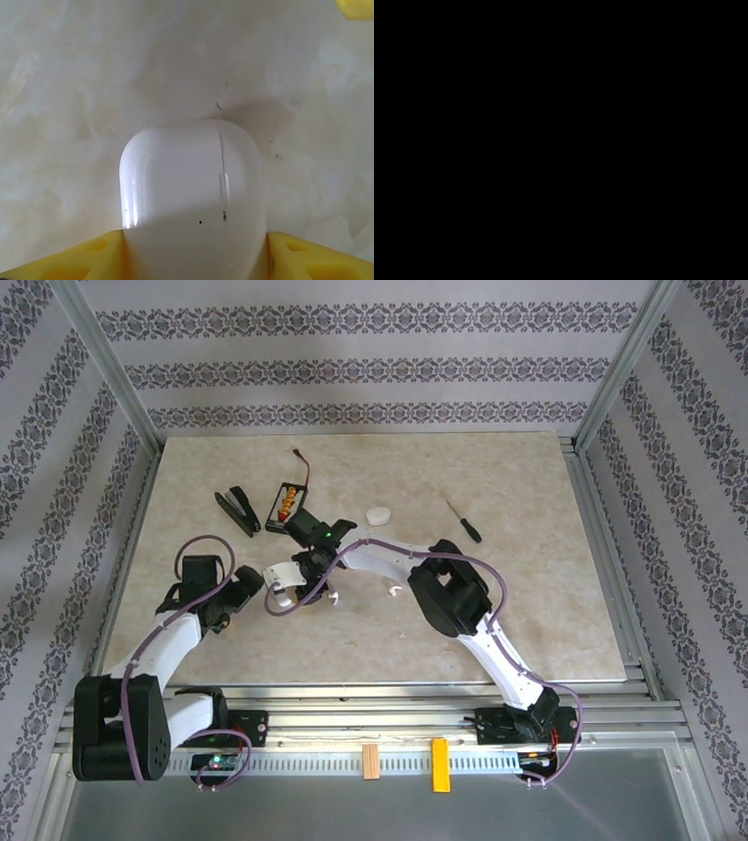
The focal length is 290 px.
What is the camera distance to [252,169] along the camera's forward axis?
0.087m

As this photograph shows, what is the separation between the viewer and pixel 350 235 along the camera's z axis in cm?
11.0

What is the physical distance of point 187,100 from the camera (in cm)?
10.6

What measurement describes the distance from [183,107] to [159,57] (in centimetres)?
2.1

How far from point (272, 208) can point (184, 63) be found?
0.063 m

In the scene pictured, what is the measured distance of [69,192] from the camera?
9.9 cm

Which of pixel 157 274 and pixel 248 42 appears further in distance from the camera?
pixel 248 42

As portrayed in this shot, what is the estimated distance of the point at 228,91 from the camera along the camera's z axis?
0.109 m

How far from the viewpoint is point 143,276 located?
0.081m

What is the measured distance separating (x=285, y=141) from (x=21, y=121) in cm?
9.5

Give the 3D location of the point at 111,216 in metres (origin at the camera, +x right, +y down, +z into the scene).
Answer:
(-0.026, 0.026, 0.100)

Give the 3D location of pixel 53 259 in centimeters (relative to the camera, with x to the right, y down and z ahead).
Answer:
(-3.4, 3.0, 7.4)

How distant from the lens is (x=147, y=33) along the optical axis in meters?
0.107

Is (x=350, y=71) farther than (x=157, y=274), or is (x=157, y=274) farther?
(x=350, y=71)

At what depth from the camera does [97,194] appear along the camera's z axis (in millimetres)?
100

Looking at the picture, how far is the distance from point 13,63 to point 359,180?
13.5 cm

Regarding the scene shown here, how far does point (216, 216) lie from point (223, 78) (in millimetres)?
52

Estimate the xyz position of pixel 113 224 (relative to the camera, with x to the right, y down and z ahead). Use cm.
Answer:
(-2.5, 2.9, 10.0)

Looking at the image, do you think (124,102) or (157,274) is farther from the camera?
(124,102)

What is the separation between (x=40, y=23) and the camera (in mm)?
102
